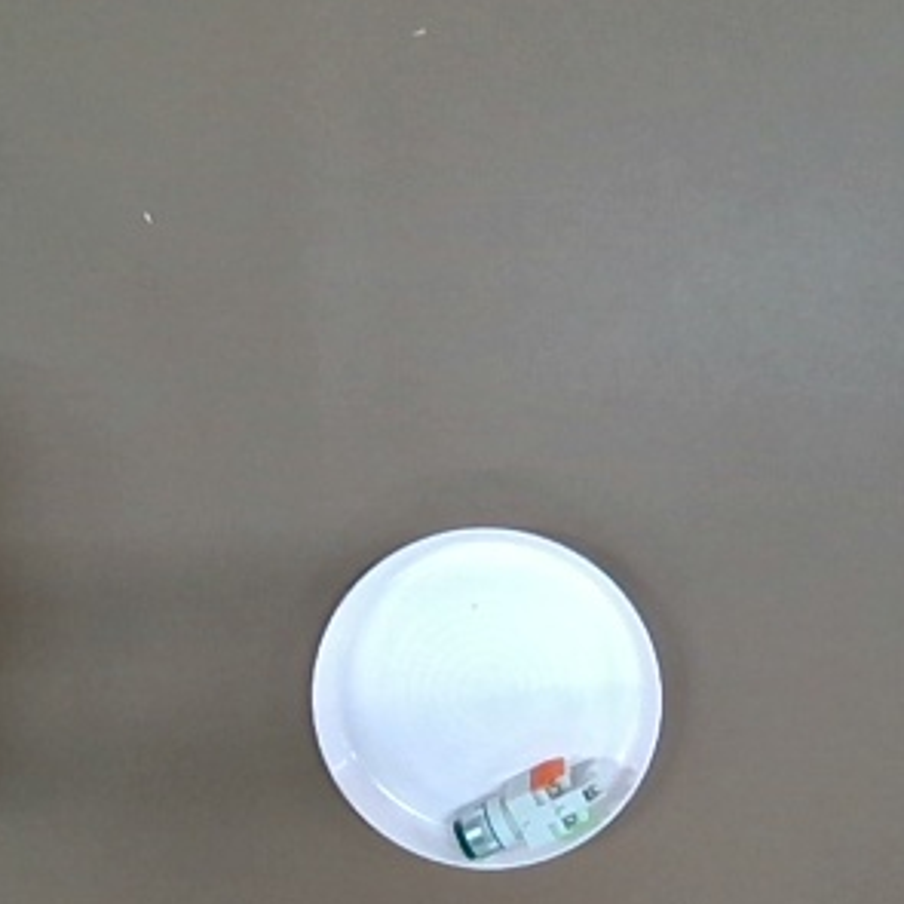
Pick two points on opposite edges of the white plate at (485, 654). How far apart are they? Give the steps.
Real size: about 18.4 cm
Edge pixels: (314, 700), (660, 700)
Size in the image = 660 - 314 = 346 px
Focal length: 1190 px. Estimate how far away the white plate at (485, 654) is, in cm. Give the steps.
Depth = focal length * real size / size in the image = 1190 * 18.4 / 346 = 63.3 cm
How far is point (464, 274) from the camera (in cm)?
61.0
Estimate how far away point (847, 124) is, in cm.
59.2
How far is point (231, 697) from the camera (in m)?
0.648
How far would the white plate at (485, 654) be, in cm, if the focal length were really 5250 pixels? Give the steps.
Depth = focal length * real size / size in the image = 5250 * 18.4 / 346 = 279.2 cm
